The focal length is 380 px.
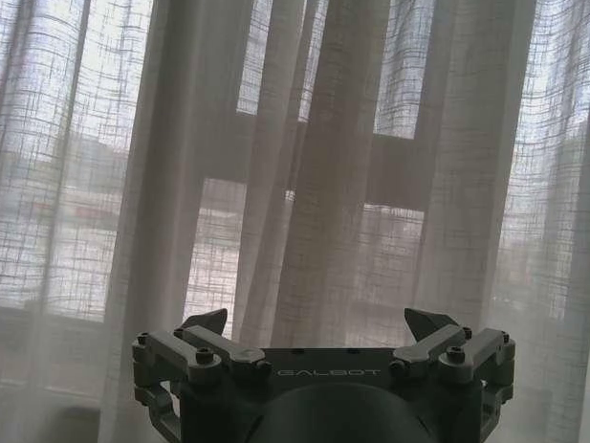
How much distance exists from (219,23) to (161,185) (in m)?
0.259

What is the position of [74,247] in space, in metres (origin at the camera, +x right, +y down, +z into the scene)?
(-0.322, 0.038, 0.550)

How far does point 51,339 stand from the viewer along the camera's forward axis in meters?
0.529

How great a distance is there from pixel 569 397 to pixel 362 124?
479 millimetres

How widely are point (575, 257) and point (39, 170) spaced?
2.463ft

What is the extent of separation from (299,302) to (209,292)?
0.149 meters

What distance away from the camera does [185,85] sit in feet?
1.787

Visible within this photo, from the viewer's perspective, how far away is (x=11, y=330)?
505 mm

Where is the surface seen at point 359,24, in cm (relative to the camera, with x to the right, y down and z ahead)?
(8.8, -27.0, 52.2)

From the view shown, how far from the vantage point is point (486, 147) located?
1.668 feet

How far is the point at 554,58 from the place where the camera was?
0.552 meters

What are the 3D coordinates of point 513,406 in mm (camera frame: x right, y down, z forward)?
(311, 263, 527)

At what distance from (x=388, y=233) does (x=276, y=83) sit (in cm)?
26.8

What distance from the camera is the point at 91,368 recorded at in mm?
552

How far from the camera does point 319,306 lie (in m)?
0.504

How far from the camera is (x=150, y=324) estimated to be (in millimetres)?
517

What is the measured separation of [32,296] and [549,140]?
2.474 feet

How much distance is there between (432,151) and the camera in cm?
51.7
